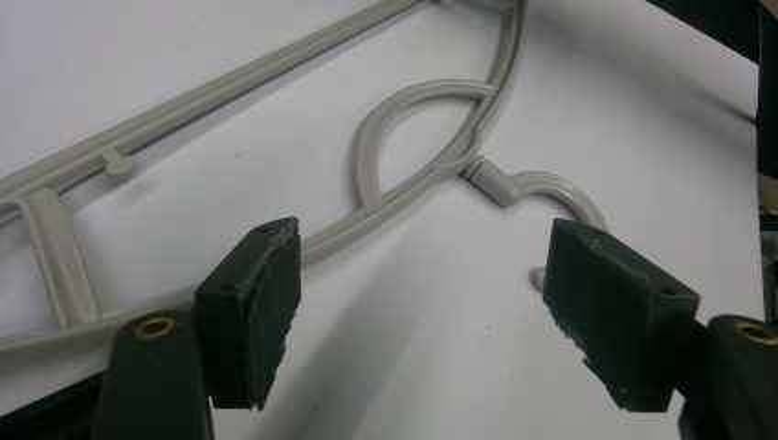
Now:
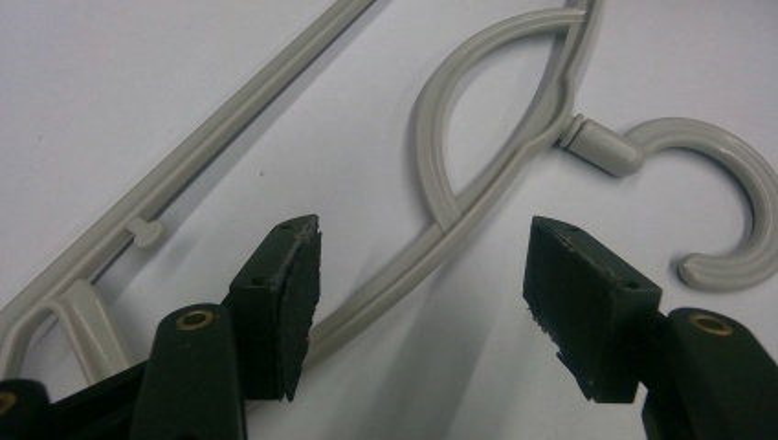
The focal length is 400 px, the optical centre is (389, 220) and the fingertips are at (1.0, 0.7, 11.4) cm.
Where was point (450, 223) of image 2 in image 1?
[374, 209]
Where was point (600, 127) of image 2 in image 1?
[495, 167]
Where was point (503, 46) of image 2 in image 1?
[436, 98]
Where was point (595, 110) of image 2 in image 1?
[493, 156]
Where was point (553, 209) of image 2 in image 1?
[455, 221]
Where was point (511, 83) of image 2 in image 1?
[437, 125]
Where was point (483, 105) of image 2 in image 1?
[413, 135]
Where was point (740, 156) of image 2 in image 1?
[584, 206]
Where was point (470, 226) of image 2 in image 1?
[389, 214]
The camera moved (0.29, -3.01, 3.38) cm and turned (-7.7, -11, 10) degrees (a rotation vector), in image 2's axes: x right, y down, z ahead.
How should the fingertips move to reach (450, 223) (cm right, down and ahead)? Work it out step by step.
Same point in image 1: (374, 209)
Lens distortion: small
Corrected for the turn = (374, 209) rotated by (7.7, 11, -10) degrees = (445, 150)
Disparity in y = 150 − 223 = -73 px
Pixels from centre = 150 − 220 = -70 px
Depth = (focal length × move down − pixels from centre × move ahead) ÷ disparity = (400 × (-3.01) − (-70) × 3.38) ÷ (-73) = (-1204 − (-236.6)) ÷ (-73) = -967.4 ÷ (-73) = 13.3 cm
Right of the camera = (x − centre x) × depth ÷ focal length = (450 − 389) × 13.3 ÷ 400 = 2.0 cm
Down from the camera = (y − centre y) × depth ÷ focal length = (223 − 220) × 13.3 ÷ 400 = 0.1 cm
From the fingertips = (right, down, depth) − fingertips = (2.0, 0.1, 13.3) − (1.0, 0.7, 11.4) = (1.0, -0.6, 1.9) cm
If I closed now, would that point be between the fingertips? no
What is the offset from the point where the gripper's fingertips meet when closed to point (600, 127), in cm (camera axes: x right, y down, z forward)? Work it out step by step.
Same point in image 1: (495, 167)
Lens distortion: small
Corrected for the turn = (495, 167) rotated by (7.7, 11, -10) degrees = (570, 78)
Disparity in y = 78 − 127 = -49 px
Pixels from centre = 78 − 220 = -142 px
Depth = (focal length × move down − pixels from centre × move ahead) ÷ disparity = (400 × (-3.01) − (-142) × 3.38) ÷ (-49) = (-1204 − (-479.96)) ÷ (-49) = -724.04 ÷ (-49) = 14.8 cm
Right of the camera = (x − centre x) × depth ÷ focal length = (600 − 389) × 14.8 ÷ 400 = 7.8 cm
Down from the camera = (y − centre y) × depth ÷ focal length = (127 − 220) × 14.8 ÷ 400 = -3.4 cm
From the fingertips = (right, down, depth) − fingertips = (7.8, -3.4, 14.8) − (1.0, 0.7, 11.4) = (6.8, -4.1, 3.4) cm
If I closed now, would that point be between the fingertips? no
